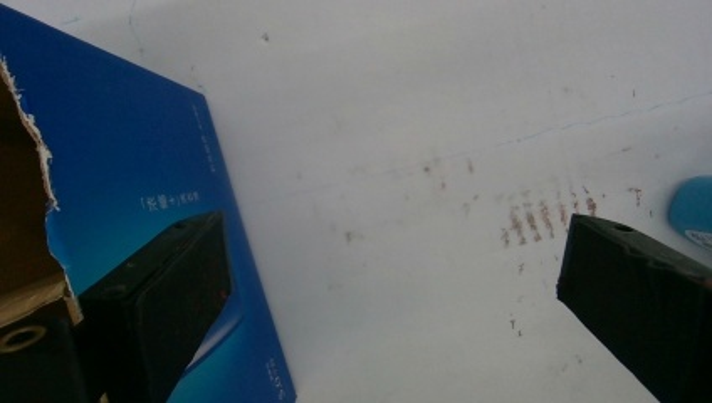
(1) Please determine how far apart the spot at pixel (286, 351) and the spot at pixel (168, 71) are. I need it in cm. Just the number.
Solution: 23.1
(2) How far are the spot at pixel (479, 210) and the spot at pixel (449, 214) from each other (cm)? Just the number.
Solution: 2.2
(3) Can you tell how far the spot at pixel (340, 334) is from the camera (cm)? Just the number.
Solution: 28.6
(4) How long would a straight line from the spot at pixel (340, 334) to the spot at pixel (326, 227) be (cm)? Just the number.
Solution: 8.6
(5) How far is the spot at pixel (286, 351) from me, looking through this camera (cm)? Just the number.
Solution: 28.9
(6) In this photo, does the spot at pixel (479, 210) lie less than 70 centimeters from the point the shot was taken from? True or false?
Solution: True.
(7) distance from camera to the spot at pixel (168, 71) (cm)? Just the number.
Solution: 26.4
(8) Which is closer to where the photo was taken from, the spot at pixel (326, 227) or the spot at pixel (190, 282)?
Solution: spot at pixel (190, 282)
